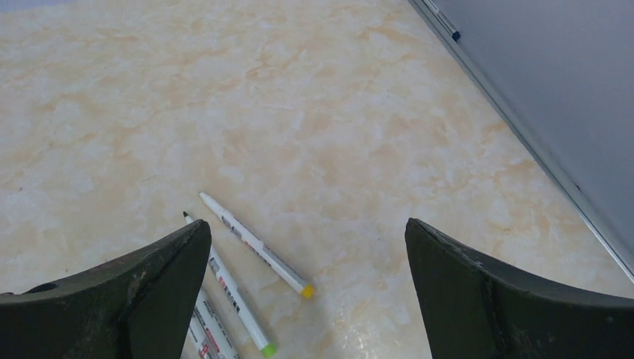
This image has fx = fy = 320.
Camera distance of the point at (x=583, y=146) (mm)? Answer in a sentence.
The distance from the camera to the point at (x=583, y=146) is 340 mm.
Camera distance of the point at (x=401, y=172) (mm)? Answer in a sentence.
The distance from the camera to the point at (x=401, y=172) is 316 mm.
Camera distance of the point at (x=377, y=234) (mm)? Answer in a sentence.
The distance from the camera to the point at (x=377, y=234) is 285 mm.
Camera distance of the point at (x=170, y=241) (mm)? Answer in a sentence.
The distance from the camera to the point at (x=170, y=241) is 109 mm.
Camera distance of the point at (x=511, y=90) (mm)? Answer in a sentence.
The distance from the camera to the point at (x=511, y=90) is 379 mm.
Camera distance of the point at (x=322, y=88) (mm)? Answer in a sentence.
The distance from the camera to the point at (x=322, y=88) is 356 mm.
